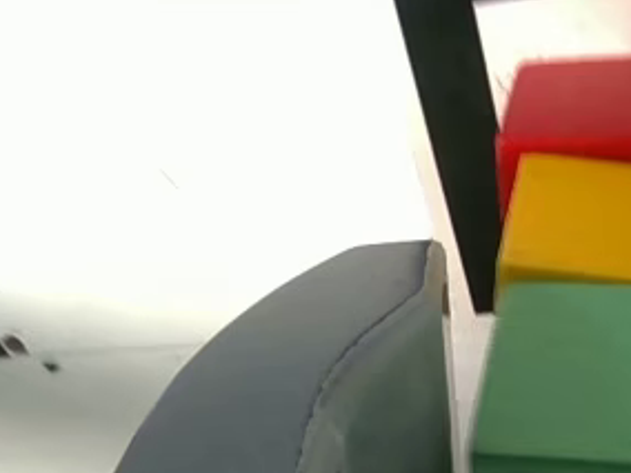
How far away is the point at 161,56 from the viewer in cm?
23.2

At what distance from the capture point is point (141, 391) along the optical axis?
1.009 ft

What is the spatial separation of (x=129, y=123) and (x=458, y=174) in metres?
0.09

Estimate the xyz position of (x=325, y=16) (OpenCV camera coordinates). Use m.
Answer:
(0.003, -0.051, 0.212)

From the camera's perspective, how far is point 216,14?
0.22m

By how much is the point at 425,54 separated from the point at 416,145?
0.02 m

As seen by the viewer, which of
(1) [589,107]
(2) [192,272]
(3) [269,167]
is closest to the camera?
(1) [589,107]

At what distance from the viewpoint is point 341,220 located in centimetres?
24.3

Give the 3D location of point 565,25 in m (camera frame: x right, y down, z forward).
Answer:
(0.056, -0.048, 0.195)

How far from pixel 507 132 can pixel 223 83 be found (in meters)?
0.09

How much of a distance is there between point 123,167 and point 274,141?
0.155 feet

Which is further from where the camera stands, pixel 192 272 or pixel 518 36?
pixel 192 272

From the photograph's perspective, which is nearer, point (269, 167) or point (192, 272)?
point (269, 167)

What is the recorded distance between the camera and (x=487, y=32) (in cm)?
20.2

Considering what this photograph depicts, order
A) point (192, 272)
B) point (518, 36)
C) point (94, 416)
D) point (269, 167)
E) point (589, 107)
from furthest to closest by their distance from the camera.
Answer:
point (94, 416), point (192, 272), point (269, 167), point (518, 36), point (589, 107)

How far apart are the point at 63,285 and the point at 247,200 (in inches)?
3.04

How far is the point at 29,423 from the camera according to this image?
33.6cm

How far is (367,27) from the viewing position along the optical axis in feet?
0.69

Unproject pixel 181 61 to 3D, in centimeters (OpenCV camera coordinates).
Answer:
(-3.3, -4.4, 23.1)

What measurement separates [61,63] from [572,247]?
155 mm

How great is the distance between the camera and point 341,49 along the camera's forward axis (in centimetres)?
21.6

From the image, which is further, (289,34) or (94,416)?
(94,416)

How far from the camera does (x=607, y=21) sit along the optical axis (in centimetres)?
19.2
